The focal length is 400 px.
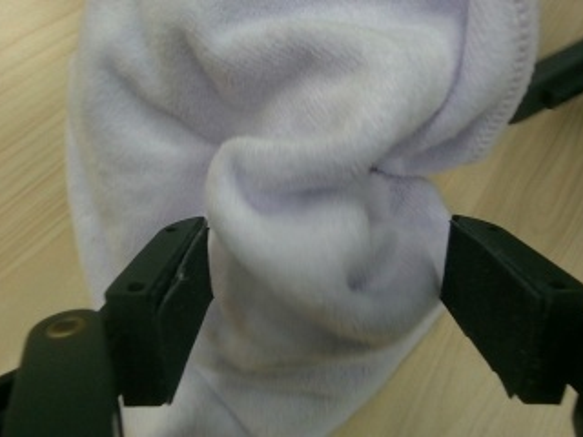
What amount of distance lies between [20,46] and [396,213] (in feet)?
0.768

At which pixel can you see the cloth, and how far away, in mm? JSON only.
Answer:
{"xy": [312, 182], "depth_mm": 89}

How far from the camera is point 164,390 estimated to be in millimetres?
73

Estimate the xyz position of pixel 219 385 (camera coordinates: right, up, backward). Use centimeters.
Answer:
(-3.1, -7.1, -16.7)

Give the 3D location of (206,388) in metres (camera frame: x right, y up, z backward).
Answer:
(-0.036, -0.073, -0.168)

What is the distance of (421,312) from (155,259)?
7.3cm

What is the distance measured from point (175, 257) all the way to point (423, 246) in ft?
0.215

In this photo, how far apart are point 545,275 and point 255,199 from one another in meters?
0.060

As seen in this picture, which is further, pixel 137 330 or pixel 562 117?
pixel 562 117

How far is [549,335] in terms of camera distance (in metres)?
0.067

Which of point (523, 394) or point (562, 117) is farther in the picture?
point (562, 117)

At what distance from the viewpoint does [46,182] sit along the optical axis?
193 millimetres

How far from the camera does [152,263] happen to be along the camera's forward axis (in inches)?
3.11

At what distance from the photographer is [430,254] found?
108 mm

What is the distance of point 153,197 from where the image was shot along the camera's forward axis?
14.0cm

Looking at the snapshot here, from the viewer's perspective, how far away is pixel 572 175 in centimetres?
24.0

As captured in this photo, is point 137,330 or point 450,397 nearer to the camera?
point 137,330

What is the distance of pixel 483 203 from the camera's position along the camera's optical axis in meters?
0.224
